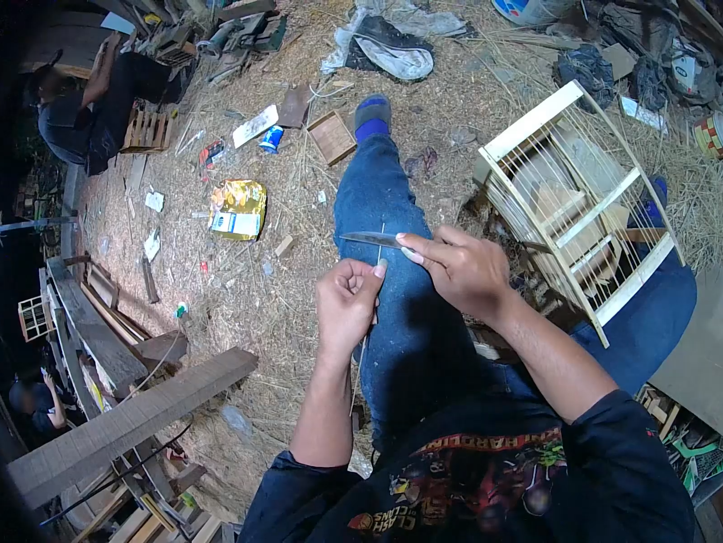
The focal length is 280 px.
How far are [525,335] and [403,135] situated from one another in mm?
698

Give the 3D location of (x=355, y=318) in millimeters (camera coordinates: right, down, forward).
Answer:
(-8, 55, 321)

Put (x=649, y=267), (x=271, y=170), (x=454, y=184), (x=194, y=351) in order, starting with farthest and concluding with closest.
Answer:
(x=194, y=351) → (x=271, y=170) → (x=454, y=184) → (x=649, y=267)

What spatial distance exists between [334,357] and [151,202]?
1.507 m

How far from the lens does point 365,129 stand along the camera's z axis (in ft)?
2.310

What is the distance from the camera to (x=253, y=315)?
98.8 centimetres

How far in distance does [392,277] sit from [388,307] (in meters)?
0.042

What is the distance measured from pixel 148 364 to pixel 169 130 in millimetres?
1177

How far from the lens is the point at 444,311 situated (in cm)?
40.5

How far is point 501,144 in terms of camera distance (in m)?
0.304

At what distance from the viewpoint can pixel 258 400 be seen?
3.299 feet

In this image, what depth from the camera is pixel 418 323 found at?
0.381 meters

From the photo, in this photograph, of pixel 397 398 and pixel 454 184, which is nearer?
pixel 397 398

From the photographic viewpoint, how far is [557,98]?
0.860ft

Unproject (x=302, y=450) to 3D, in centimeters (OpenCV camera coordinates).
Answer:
(-9.1, 25.5, 33.6)

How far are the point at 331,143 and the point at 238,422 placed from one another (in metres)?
1.194

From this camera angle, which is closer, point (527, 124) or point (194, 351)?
point (527, 124)

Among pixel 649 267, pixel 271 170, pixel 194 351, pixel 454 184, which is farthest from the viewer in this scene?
pixel 194 351

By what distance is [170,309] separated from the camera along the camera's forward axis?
1.175m

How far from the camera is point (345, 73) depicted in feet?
2.441

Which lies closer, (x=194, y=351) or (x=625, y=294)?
(x=625, y=294)

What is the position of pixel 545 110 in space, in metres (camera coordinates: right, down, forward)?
(0.246, -0.229, 0.275)

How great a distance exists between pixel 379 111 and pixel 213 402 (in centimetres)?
141.7
